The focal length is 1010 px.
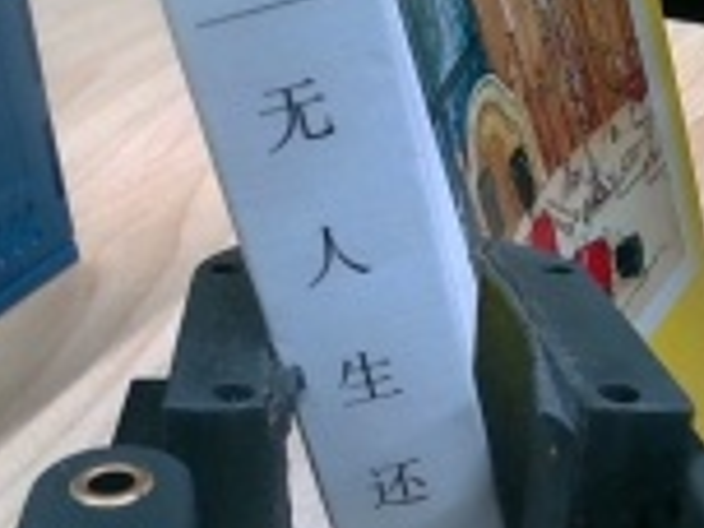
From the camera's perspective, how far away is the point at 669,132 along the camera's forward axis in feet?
0.683

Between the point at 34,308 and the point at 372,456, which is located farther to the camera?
the point at 34,308

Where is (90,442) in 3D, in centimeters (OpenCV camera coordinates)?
(-6.3, 4.3, 23.7)

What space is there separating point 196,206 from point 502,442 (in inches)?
9.77

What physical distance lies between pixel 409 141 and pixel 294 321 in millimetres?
18

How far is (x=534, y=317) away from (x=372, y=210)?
19 mm

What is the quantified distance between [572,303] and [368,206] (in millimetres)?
24

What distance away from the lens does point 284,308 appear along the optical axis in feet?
0.278

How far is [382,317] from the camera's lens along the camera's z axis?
0.278ft

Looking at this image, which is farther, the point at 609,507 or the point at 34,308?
the point at 34,308

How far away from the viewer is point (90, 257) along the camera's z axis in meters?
0.303

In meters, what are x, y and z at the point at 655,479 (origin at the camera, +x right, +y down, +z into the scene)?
(0.023, 0.016, 0.077)

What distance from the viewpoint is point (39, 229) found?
285mm

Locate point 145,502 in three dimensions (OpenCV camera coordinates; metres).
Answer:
(-0.014, 0.017, 0.069)

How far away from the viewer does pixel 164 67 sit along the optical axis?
422mm

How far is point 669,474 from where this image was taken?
7.7cm

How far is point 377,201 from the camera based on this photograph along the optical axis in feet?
0.265

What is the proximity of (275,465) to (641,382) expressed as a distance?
0.029 meters

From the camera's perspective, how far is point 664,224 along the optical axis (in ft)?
0.672

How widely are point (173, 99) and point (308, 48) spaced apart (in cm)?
33.0
